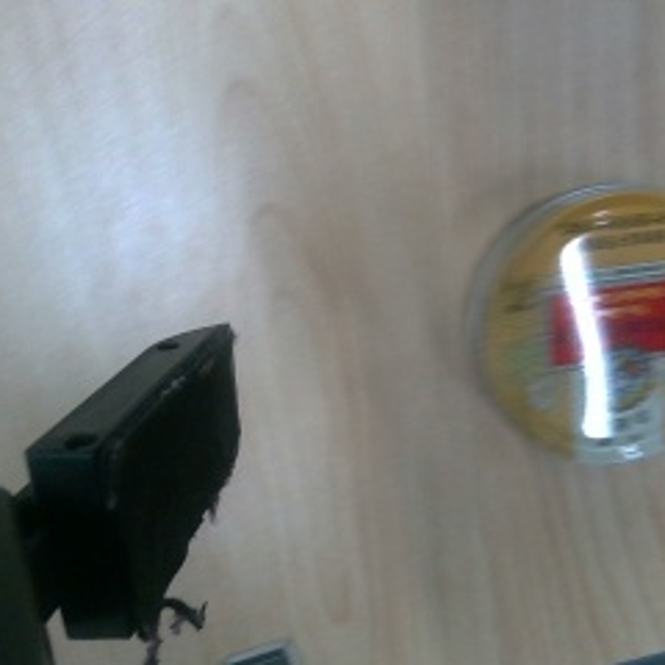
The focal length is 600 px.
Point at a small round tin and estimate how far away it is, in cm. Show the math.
Position in the image: (608, 314)
Endpoints: (560, 450), (647, 190)
Apparent span = √((647 - 560)² + (450 - 190)²) = 274 px
Real span ≈ 6.7 cm
Depth = focal length × real span / apparent span = 600 × 6.7 / 274 = 14.7 cm
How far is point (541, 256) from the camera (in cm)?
13.9
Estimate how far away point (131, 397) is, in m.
0.069
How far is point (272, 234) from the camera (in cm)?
15.1
